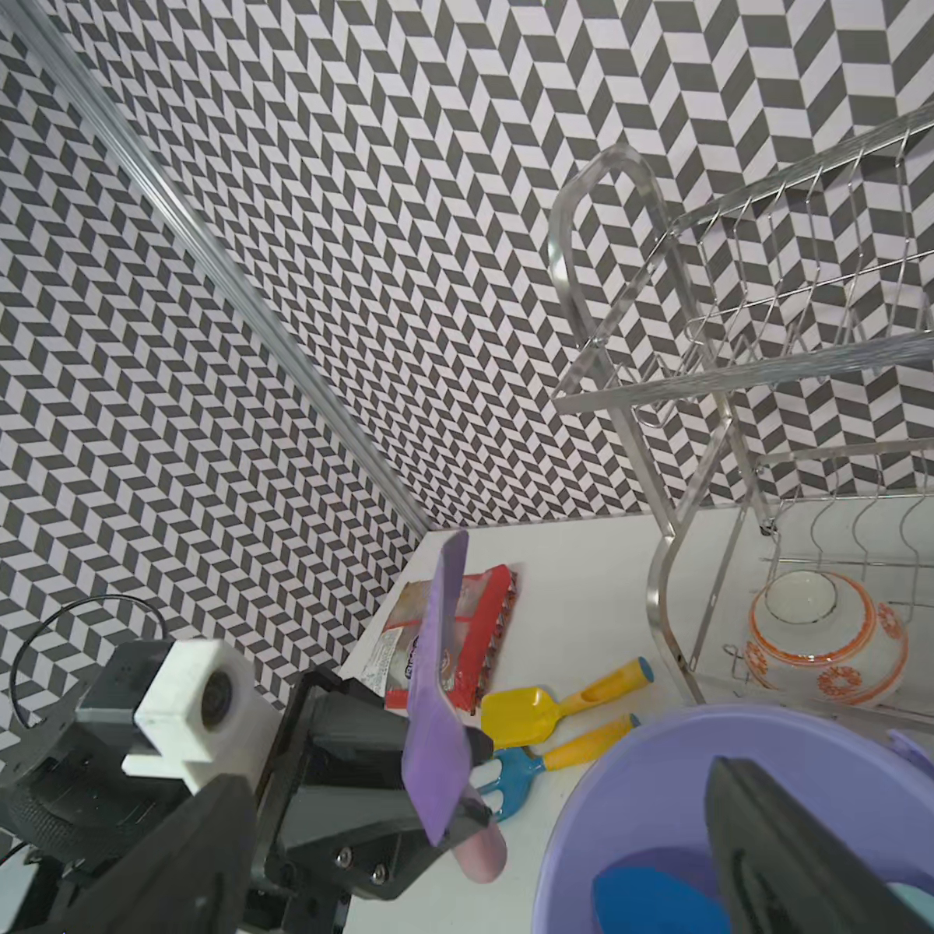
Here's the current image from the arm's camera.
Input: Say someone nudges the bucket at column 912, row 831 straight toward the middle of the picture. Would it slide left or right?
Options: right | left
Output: left
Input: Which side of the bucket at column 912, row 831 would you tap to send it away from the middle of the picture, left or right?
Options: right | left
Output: left
